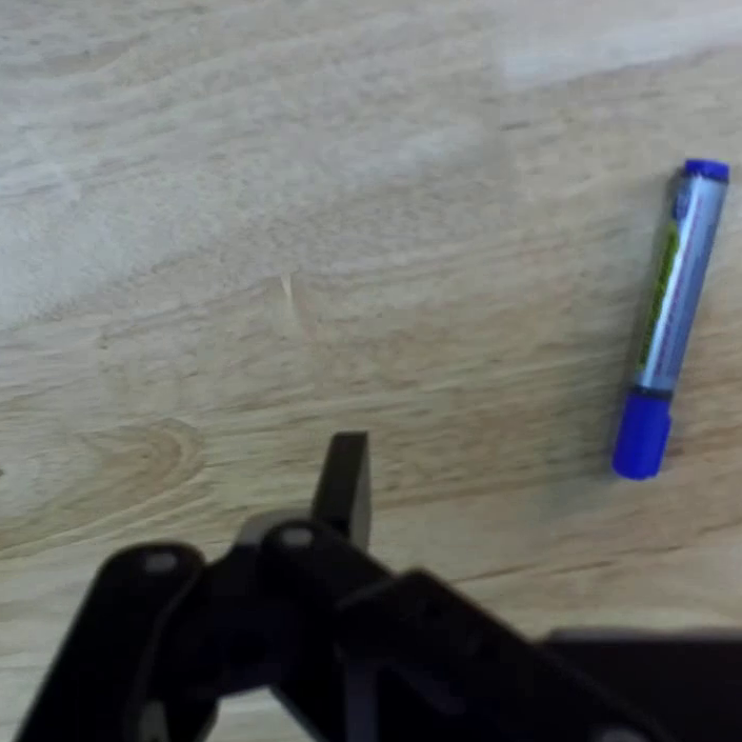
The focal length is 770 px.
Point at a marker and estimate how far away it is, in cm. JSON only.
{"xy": [701, 191], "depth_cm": 28.5}
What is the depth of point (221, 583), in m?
0.112
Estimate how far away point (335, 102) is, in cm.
30.5
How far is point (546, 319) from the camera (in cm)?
31.6
